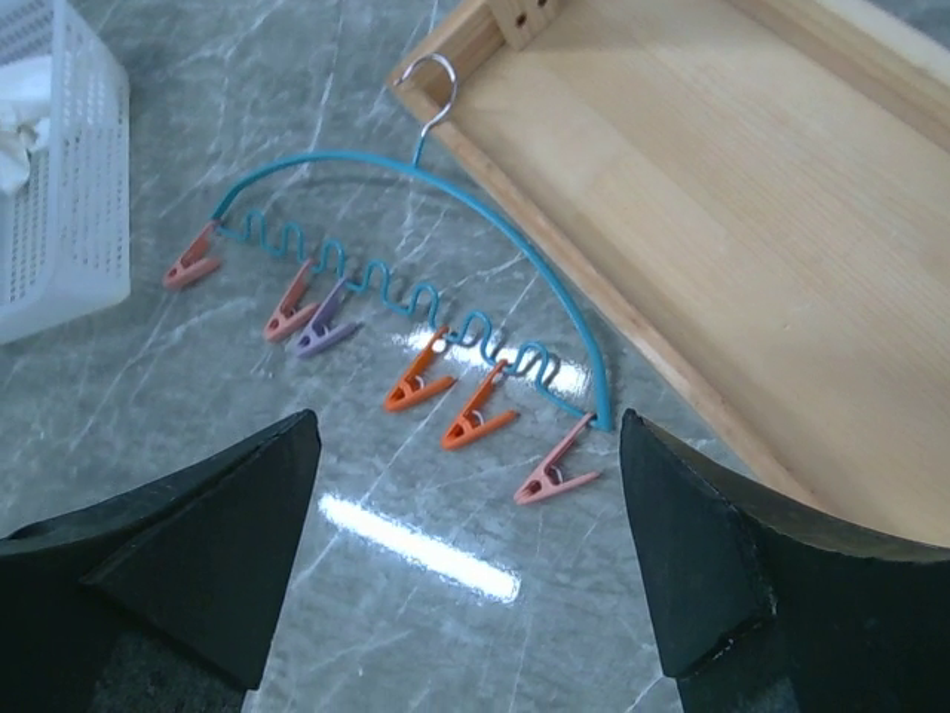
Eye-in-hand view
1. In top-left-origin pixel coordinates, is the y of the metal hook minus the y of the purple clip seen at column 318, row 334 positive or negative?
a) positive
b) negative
b) negative
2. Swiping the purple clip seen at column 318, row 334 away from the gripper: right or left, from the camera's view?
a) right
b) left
b) left
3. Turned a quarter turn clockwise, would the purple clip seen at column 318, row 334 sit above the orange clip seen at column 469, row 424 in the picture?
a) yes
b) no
a) yes
